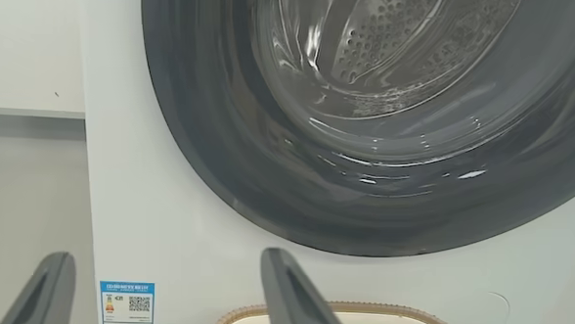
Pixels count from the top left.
Give me the range from the camera to the door near (199, 80). Give it in mm. No need to be exact.
=> 419
Give me the range from the camera to point (151, 317). Give it in mm. No need to be exact.
=> 564
Give me the range from the camera to point (251, 171). Give it in mm. No need to be exact.
=> 466
